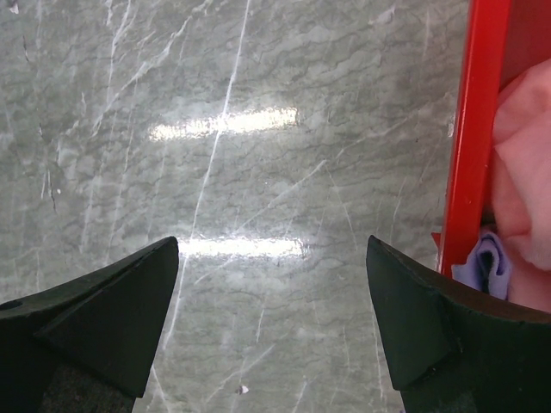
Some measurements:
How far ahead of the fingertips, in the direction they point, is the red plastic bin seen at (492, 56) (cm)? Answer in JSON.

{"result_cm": 5.5}

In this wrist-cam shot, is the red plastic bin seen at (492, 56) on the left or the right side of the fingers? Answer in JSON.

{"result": "right"}

